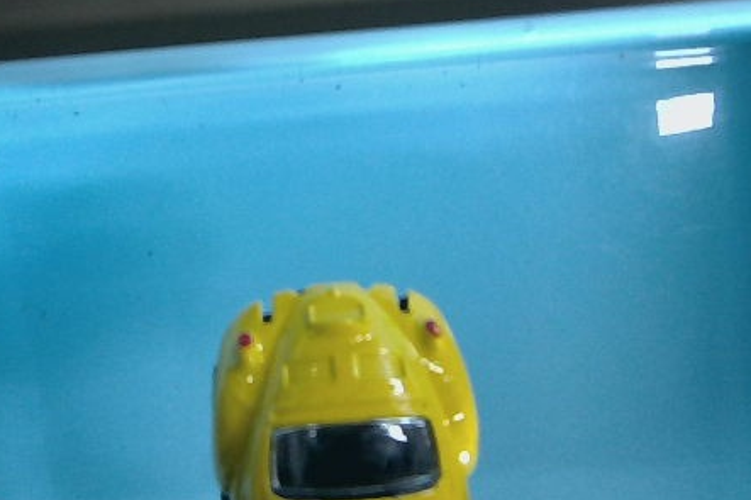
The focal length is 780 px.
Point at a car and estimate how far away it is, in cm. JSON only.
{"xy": [346, 434], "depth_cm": 12.7}
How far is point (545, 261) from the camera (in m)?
0.243
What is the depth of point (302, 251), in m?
0.244
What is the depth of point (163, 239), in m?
0.244
